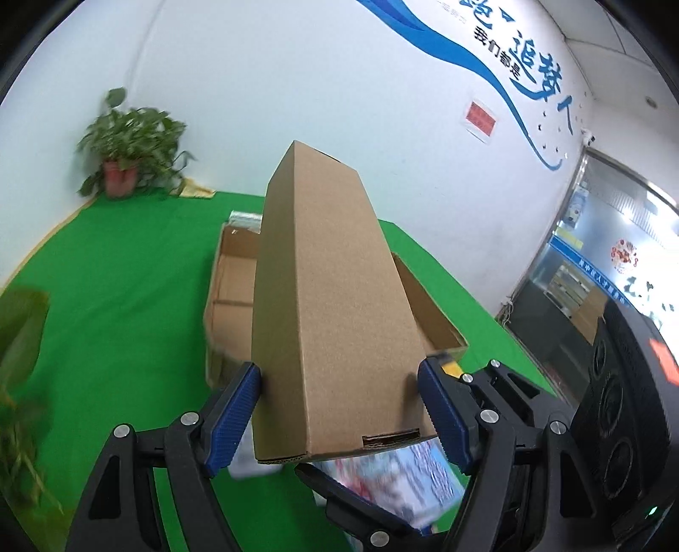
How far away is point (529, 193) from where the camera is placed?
1.631 meters

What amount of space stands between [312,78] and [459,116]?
831 millimetres

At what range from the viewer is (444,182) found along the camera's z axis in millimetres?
1307

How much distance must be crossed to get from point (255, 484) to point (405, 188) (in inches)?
53.19

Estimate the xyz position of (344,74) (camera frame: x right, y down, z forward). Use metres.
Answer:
(0.019, -0.927, 0.813)

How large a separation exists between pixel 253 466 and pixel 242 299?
12.07 inches

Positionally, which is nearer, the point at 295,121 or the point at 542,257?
the point at 295,121

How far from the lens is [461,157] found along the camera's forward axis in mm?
1242

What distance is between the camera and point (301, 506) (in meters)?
0.256

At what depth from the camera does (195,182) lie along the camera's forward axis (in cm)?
89.3

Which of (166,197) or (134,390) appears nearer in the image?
(134,390)

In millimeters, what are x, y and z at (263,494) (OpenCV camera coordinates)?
(-99, 258, 252)

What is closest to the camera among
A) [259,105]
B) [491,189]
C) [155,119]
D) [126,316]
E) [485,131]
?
[126,316]

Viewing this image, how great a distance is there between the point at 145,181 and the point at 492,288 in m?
2.634

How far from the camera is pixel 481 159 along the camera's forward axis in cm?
129.3

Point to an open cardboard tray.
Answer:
(231,289)

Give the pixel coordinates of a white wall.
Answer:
(276,85)

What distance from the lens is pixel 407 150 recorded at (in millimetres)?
1122

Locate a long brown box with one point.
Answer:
(327,297)

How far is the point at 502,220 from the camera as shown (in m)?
1.685
